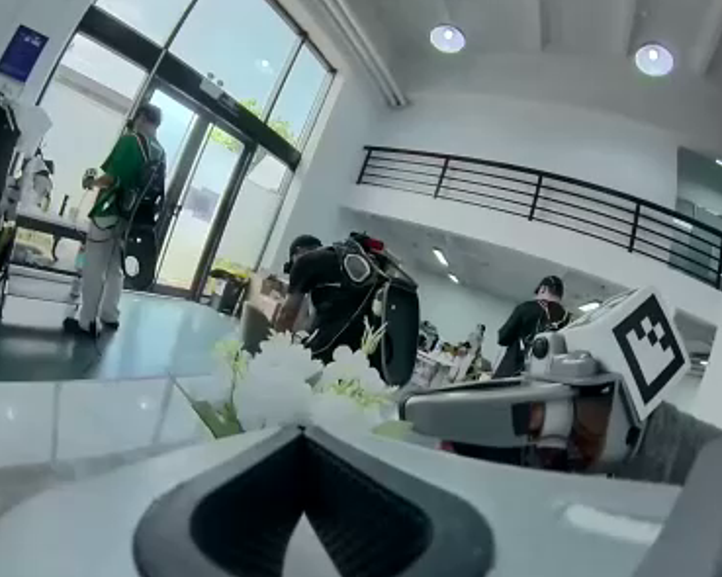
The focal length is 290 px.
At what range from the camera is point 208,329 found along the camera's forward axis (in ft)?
9.085

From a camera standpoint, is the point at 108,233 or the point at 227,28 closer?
the point at 108,233

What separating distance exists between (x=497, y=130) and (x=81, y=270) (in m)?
5.698

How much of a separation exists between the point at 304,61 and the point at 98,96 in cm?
306.5

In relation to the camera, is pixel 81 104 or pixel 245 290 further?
pixel 245 290

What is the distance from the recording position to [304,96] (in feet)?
13.362

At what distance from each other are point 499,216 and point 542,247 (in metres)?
0.754

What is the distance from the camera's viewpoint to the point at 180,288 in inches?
131.61

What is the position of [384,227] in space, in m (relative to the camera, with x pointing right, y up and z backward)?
(0.489, 1.214, -5.943)

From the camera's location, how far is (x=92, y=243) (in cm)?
147.0

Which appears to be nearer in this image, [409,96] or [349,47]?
[349,47]

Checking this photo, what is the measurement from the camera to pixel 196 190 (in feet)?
10.253

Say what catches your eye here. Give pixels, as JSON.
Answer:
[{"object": "flowers", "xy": [278, 382]}]

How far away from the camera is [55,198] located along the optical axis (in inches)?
71.77

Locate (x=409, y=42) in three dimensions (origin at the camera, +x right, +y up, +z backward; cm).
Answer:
(109.9, 448.7, -456.9)

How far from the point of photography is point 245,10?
271.9cm

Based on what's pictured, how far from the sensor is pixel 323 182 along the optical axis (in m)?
4.656

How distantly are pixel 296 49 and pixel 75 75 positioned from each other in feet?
9.966
